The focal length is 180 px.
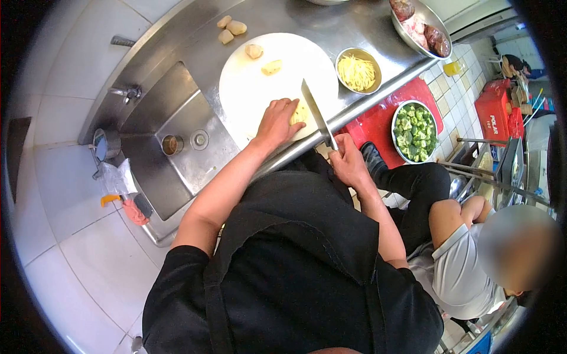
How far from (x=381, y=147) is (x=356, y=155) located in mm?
561

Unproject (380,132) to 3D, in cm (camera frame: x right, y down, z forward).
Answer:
(49.9, -18.1, 84.4)

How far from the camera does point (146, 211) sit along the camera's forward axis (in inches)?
25.88

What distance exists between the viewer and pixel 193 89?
2.817 ft

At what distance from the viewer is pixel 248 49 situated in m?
0.446

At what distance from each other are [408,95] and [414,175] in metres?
0.633

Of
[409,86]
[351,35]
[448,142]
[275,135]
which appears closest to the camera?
[275,135]

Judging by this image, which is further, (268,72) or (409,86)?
(409,86)

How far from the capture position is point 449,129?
1.325 m

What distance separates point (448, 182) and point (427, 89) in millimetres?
750

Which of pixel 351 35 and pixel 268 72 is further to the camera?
pixel 351 35

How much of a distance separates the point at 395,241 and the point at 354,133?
0.622m

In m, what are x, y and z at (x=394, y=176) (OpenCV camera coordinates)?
(0.441, 0.035, 0.637)

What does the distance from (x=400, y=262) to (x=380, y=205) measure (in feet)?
0.499

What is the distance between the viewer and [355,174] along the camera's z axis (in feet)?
1.245

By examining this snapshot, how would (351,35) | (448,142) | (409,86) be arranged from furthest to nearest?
(448,142), (409,86), (351,35)

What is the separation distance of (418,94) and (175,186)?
1.538 metres

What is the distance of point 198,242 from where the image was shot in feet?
0.904

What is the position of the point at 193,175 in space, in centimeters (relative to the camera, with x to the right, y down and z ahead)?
(-54.6, 4.8, 100.2)

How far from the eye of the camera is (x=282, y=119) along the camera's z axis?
447 mm

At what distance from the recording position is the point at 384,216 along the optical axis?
37.1cm

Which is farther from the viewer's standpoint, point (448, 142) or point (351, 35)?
point (448, 142)

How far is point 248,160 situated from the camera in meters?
0.419
